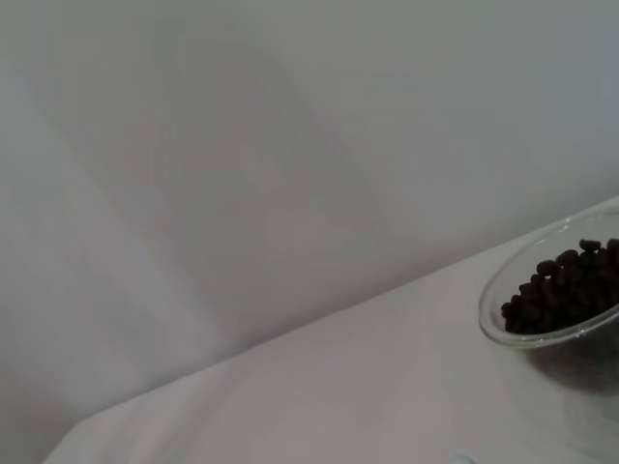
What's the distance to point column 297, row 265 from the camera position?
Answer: It's roughly 61.9cm from the lens.
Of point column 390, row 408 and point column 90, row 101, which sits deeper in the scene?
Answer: The more distant is point column 90, row 101.
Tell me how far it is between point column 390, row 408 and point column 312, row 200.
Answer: ~23.4cm
